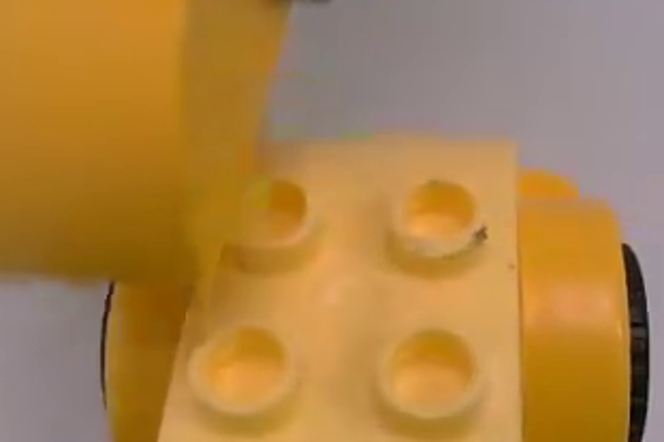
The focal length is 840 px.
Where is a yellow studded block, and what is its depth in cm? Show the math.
Position in the image: (349, 349)
Edges: (193, 308), (517, 308)
Apparent span = 517 - 193 = 324 px
True span: about 3.0 cm
Distance = focal length * true span / apparent span = 840 * 3.0 / 324 = 7.8 cm
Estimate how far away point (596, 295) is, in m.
0.085
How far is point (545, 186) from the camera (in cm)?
10.5
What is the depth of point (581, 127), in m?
0.140
